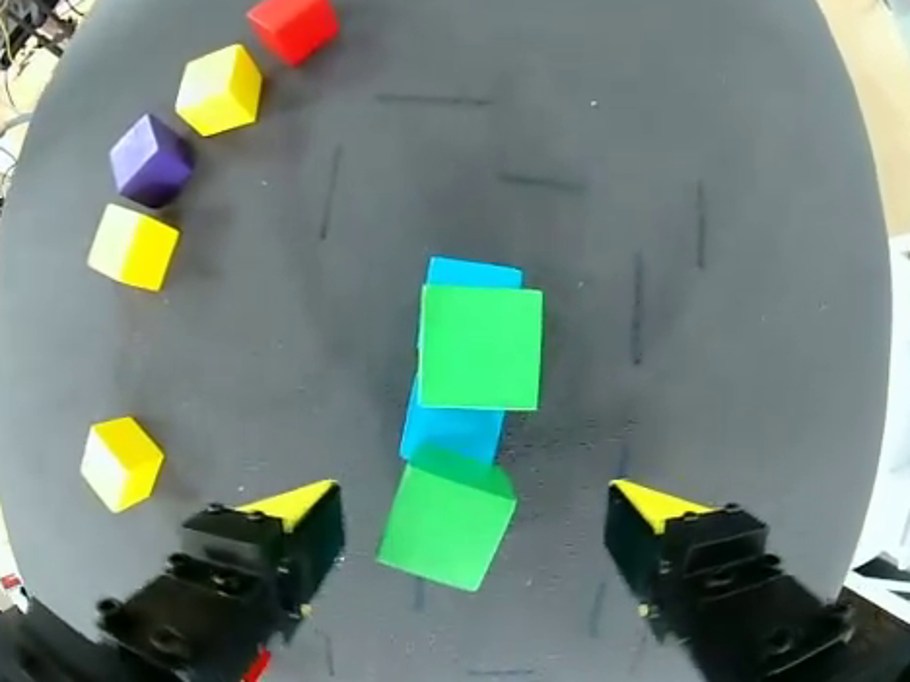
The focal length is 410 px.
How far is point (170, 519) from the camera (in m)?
0.146
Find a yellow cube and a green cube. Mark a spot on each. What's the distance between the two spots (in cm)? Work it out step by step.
Yellow cube: at (218, 92), depth ≈ 12.1 cm
Green cube: at (479, 331), depth ≈ 9.9 cm
Gap in the image plane ≈ 15.1 cm
Depth gap = 12.1 − 9.9 = 2.2 cm
Total distance = √(gap in the image plane² + depth gap²) = √(15.1² + 2.2²) = 15.3 cm
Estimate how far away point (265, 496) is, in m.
0.150
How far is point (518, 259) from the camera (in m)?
0.158
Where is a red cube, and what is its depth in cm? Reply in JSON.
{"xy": [292, 20], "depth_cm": 12.5}
